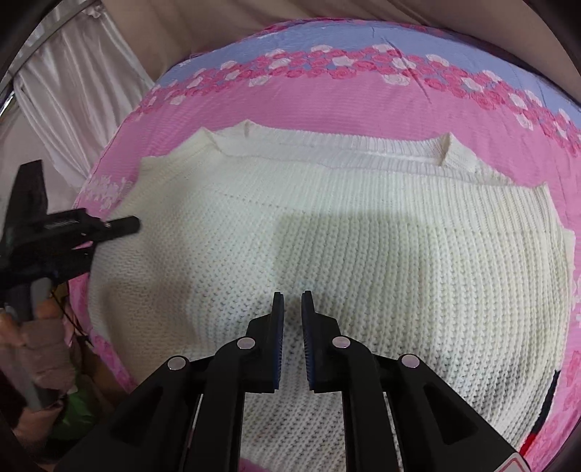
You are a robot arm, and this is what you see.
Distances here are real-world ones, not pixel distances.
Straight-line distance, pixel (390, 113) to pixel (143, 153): 0.374 meters.
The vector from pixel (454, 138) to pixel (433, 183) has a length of 0.062 meters.
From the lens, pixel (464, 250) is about 0.108 meters away.
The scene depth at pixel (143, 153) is 0.300 meters.
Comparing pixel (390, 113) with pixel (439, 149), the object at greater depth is pixel (390, 113).
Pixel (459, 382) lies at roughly 0.080 meters from the camera.
